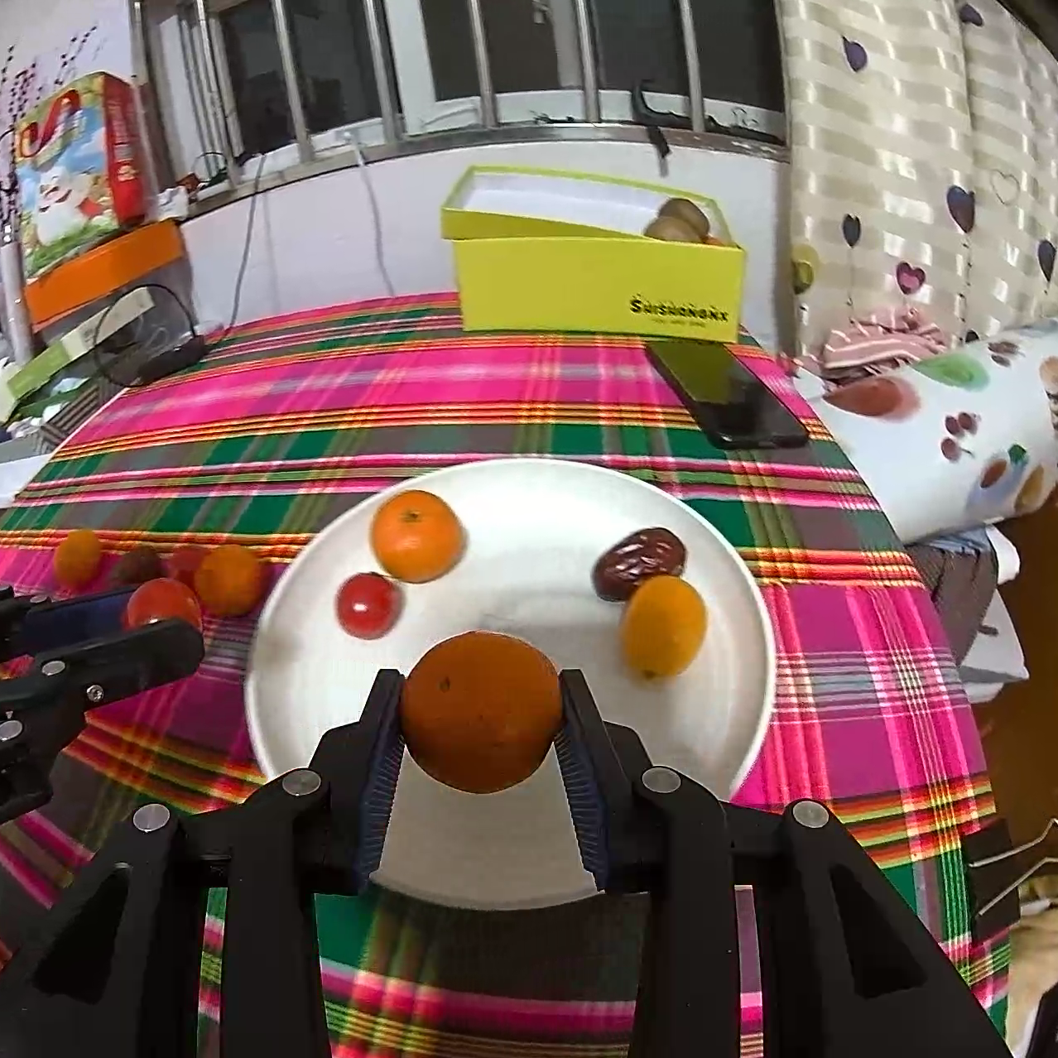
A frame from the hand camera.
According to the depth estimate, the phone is 30 cm from the camera.
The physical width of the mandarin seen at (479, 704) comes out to 3 cm.
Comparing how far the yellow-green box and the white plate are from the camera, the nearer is the white plate.
